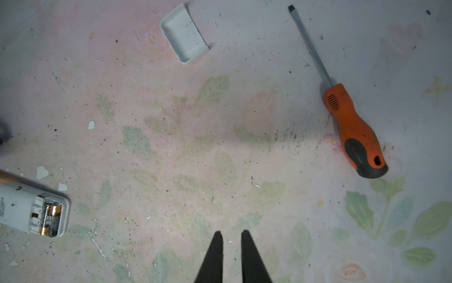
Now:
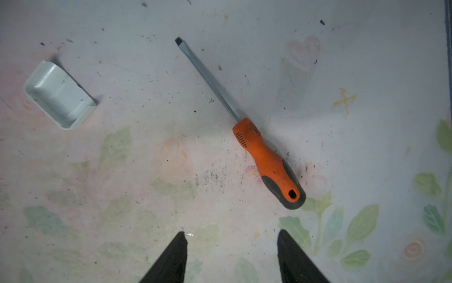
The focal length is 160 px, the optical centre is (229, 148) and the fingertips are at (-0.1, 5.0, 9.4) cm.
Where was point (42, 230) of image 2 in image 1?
[132, 149]
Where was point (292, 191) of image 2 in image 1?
[378, 158]
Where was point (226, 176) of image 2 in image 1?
[304, 137]
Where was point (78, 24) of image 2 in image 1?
out of view
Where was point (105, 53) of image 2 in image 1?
[226, 8]
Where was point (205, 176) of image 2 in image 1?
[285, 133]
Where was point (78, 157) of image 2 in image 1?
[180, 92]
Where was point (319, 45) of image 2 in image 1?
[421, 33]
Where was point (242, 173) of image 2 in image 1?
[320, 138]
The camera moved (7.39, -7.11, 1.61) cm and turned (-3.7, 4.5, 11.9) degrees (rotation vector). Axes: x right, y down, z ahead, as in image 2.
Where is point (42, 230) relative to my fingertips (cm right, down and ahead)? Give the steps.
Same point in image 1: (132, 149)
Lens distortion: small
Without the rotation = (132, 149) rotated by (3.7, -4.5, -11.9) degrees = (116, 161)
Parallax in x = 116 - 42 = 74 px
Pixels from centre = 116 - 229 = -113 px
Depth = (focal length * move right - pixels from centre * move ahead) / parallax = (160 * 7.39 - (-113) * 1.61) / 74 = (1182.4 - (-181.93)) / 74 = 1364.33 / 74 = 18.4 cm
Right of the camera ~ -21.8 cm
Down from the camera ~ 8.8 cm
Offset = (right, down, depth) - fingertips = (-21.8, 8.8, 18.4) - (-0.1, 5.0, 9.4) = (-21.7, 3.8, 9.0) cm
Between the fingers? no
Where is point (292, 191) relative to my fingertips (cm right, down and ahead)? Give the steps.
Same point in image 1: (378, 158)
Lens distortion: small
Without the rotation = (378, 158) rotated by (3.7, -4.5, -11.9) degrees = (355, 120)
Parallax in y = 120 - 191 = -71 px
Pixels from centre = 120 - 148 = -28 px
Depth = (focal length * move down - pixels from centre * move ahead) / parallax = (160 * (-7.11) - (-28) * 1.61) / (-71) = (-1137.6 - (-45.08)) / (-71) = -1092.52 / (-71) = 15.4 cm
Right of the camera ~ 6.1 cm
Down from the camera ~ 3.9 cm
Offset = (right, down, depth) - fingertips = (6.1, 3.9, 15.4) - (-0.1, 5.0, 9.4) = (6.2, -1.1, 6.0) cm
Between the fingers? no
